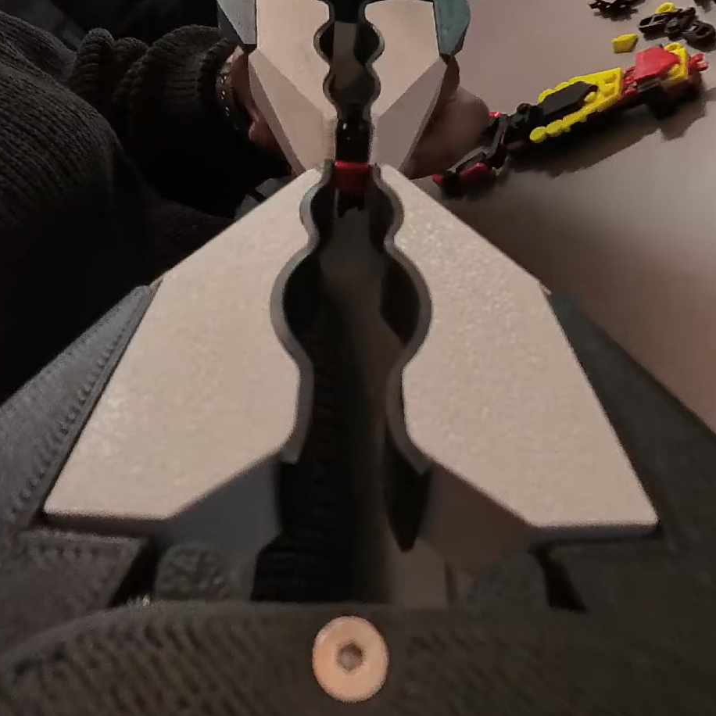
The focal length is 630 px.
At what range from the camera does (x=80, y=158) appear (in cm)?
26.5

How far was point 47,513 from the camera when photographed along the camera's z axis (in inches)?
2.72

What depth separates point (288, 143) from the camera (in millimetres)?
163

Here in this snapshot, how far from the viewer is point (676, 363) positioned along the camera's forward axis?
18.7cm

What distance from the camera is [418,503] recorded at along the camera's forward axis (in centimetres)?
7.9

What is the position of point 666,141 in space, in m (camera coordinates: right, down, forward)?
(0.116, -0.082, 0.225)

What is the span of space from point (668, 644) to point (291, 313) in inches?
2.42

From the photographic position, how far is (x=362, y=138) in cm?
15.7

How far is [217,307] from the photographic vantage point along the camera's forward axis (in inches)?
3.59

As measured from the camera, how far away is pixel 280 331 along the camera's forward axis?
8.8 centimetres

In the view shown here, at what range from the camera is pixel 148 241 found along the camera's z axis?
310 mm

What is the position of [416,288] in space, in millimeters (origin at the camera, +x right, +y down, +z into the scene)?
(9, -12, 98)

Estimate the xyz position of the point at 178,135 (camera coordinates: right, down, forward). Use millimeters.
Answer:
(-116, -143, 379)
